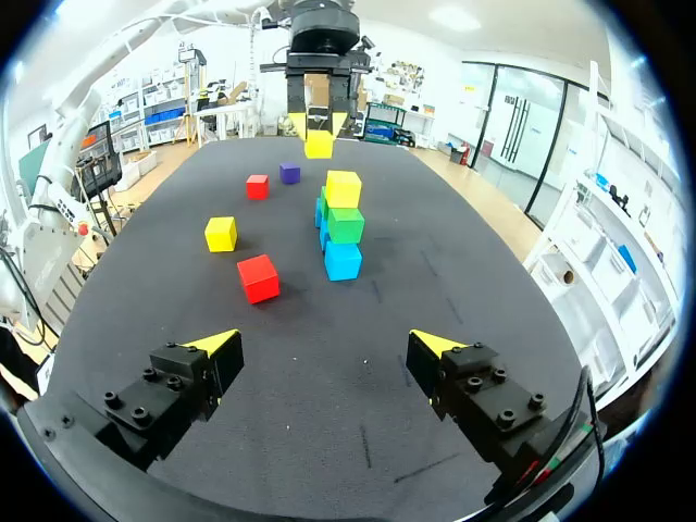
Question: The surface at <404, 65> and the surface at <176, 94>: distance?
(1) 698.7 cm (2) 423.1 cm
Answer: 2

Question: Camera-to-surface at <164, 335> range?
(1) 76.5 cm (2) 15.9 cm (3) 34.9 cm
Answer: 2

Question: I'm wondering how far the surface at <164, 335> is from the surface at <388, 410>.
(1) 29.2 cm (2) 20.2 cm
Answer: 2

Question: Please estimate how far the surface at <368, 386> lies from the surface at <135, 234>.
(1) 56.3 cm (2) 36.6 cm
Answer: 2

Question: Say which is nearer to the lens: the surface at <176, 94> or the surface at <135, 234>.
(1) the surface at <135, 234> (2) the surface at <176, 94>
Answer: 1

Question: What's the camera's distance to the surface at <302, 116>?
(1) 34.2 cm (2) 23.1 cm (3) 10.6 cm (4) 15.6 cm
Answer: 2

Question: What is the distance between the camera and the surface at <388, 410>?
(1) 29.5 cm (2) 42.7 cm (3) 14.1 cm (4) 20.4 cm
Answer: 3

